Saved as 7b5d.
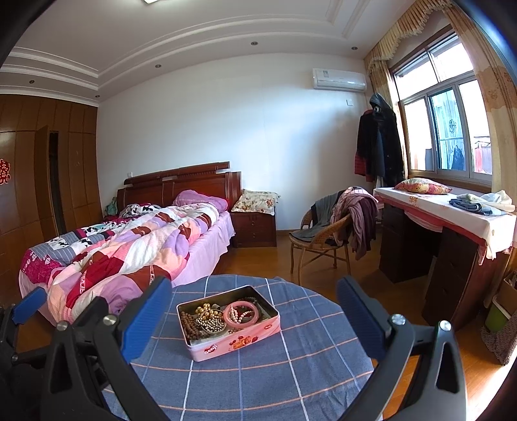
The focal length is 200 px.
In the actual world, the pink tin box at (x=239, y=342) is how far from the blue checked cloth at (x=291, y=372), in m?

0.12

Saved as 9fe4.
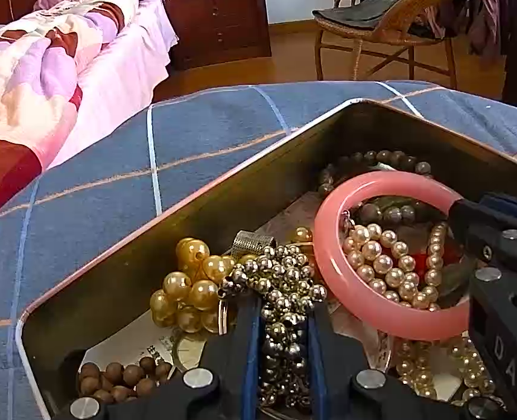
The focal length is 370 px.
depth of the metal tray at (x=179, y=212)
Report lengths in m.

0.14

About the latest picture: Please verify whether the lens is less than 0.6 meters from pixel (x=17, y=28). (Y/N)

N

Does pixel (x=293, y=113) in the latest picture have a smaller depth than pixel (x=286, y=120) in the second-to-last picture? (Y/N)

Y

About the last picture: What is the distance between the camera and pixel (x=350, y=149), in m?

0.19

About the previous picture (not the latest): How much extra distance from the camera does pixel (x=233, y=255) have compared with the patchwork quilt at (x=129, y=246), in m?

1.31

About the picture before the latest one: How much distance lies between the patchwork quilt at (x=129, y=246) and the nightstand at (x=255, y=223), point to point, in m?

1.58

